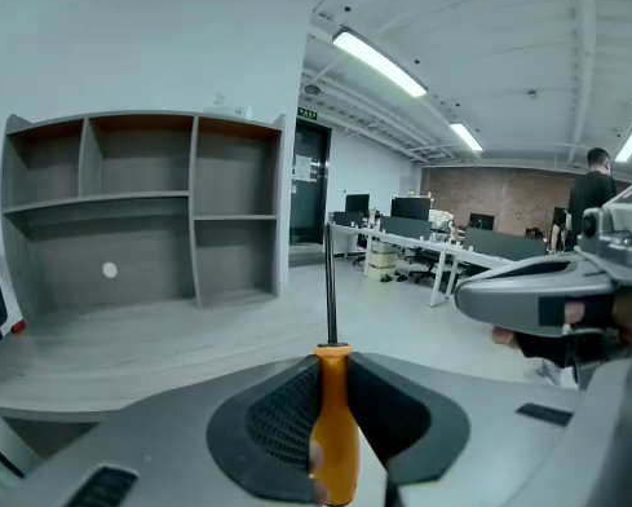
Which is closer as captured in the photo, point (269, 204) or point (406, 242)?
point (269, 204)

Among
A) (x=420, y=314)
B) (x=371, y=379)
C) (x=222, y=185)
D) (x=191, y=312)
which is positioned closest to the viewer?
(x=371, y=379)

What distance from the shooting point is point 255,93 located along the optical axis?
1.906 ft

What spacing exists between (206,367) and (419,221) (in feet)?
8.267

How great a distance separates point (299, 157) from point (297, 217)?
117.0 centimetres

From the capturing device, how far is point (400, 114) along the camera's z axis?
9.135ft

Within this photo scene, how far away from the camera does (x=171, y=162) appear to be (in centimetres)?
50.8

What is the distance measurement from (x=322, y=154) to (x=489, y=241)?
326.9cm

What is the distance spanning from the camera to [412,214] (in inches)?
94.43

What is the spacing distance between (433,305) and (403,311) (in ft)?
1.479

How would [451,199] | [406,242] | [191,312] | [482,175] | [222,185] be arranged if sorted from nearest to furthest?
[191,312] → [222,185] → [406,242] → [482,175] → [451,199]

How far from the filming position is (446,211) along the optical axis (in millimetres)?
4399

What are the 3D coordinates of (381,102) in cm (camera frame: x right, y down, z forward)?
(99.9, -239.1, 254.7)

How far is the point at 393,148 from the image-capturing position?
157.95 inches

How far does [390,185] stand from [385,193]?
0.868 ft

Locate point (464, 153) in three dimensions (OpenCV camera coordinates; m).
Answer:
(3.524, -2.458, 3.670)

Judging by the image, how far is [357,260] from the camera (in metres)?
3.986

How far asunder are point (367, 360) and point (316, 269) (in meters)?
3.349

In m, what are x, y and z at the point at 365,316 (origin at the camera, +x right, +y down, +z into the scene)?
(0.520, 0.671, 1.978)

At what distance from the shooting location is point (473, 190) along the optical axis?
12.364 ft

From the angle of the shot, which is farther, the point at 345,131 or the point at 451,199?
the point at 451,199

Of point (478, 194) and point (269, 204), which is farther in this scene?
point (478, 194)

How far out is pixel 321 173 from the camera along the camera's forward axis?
149.17 inches
